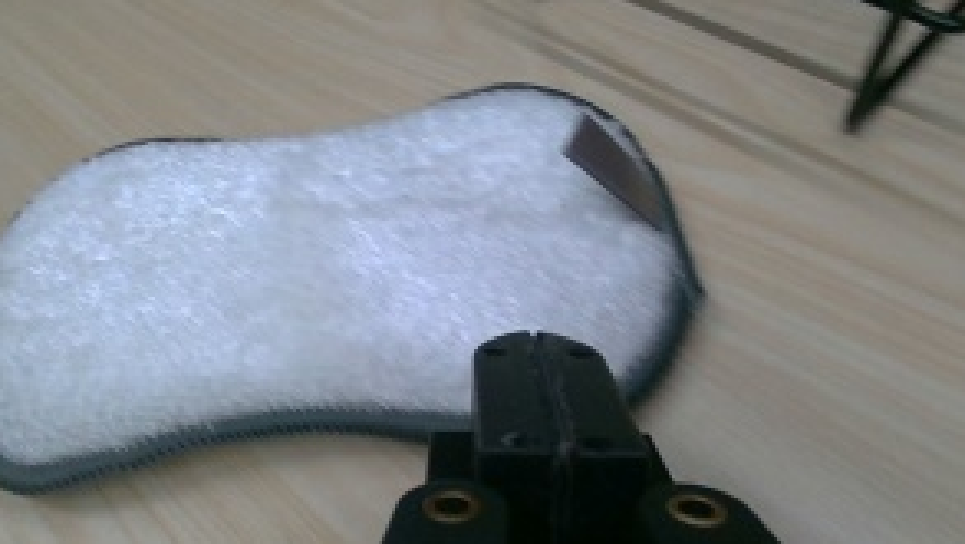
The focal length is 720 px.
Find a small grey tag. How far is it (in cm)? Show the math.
Position in the image: (594, 150)
Endpoints: (574, 132), (664, 215)
Size in the image = √((664 - 574)² + (215 - 132)²) = 122 px
True size ≈ 3.0 cm
Depth = focal length × true size / size in the image = 720 × 3.0 / 122 = 17.7 cm
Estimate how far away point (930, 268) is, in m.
0.157
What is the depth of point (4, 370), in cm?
16.1
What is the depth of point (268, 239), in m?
0.171
